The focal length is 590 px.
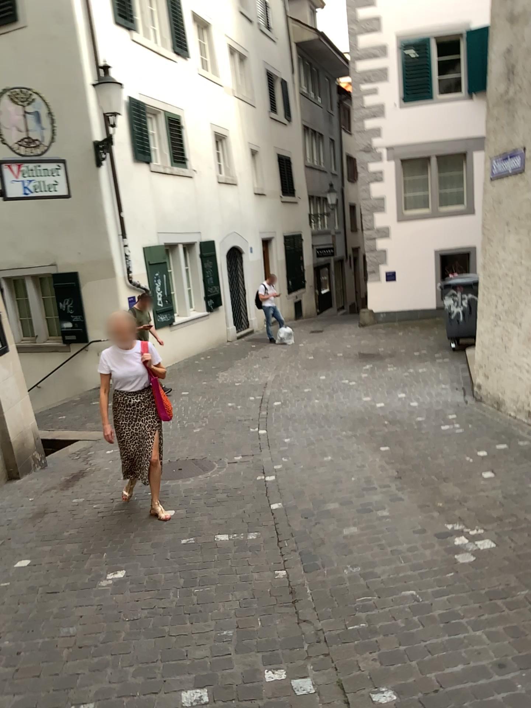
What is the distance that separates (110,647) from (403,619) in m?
1.38

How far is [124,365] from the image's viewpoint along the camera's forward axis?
14.7 feet

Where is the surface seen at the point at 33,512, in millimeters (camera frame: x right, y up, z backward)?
(-1920, -1314, -4859)

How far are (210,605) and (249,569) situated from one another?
448 millimetres

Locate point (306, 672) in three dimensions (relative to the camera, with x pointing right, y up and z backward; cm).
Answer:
(17, -134, -247)

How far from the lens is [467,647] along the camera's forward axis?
2.49 metres

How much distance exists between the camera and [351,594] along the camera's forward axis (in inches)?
121

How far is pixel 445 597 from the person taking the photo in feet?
9.51

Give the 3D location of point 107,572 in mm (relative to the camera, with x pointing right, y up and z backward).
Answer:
(-961, -1336, -3578)

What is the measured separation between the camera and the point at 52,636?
9.51ft

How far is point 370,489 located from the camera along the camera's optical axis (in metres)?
4.61

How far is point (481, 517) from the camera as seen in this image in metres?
3.80

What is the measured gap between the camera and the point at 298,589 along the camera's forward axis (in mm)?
3189

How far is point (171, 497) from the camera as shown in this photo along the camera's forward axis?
4.86 m
